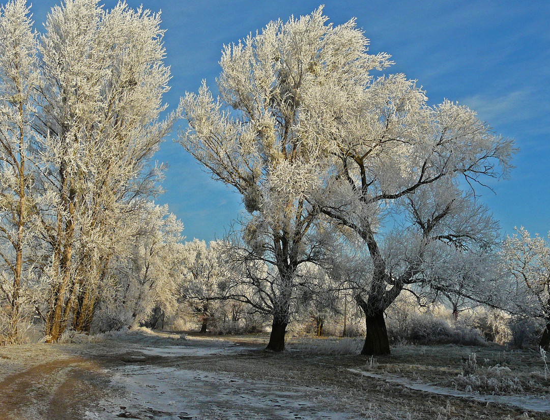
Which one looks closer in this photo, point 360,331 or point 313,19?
point 313,19

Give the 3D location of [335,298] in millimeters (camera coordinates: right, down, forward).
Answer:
(1968, 2900, 14447)

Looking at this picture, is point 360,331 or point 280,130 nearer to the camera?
point 280,130

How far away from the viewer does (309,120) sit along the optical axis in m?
15.2

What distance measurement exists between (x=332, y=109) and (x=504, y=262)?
6.94 m

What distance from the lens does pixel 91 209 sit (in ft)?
49.0

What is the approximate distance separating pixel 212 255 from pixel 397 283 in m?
29.4

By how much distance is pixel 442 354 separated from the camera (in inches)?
580

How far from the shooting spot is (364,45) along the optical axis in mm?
17469

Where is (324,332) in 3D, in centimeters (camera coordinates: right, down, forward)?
(381, 941, 3377)

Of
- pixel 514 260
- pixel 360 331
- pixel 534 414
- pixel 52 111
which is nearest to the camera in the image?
pixel 534 414

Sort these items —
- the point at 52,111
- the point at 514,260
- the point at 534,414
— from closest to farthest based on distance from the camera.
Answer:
the point at 534,414
the point at 52,111
the point at 514,260

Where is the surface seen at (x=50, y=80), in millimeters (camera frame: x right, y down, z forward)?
(-8031, -4651, 14767)

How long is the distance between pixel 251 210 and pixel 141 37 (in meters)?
8.10

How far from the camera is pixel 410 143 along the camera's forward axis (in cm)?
1370

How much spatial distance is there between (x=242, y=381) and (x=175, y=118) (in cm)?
1251

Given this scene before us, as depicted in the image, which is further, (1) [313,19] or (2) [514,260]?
(2) [514,260]

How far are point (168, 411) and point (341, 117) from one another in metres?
11.1

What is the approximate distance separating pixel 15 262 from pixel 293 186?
9.39 metres

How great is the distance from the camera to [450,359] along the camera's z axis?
12979 millimetres

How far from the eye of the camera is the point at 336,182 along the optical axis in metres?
14.4

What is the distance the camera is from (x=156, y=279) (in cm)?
3232

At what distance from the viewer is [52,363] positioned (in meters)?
9.52
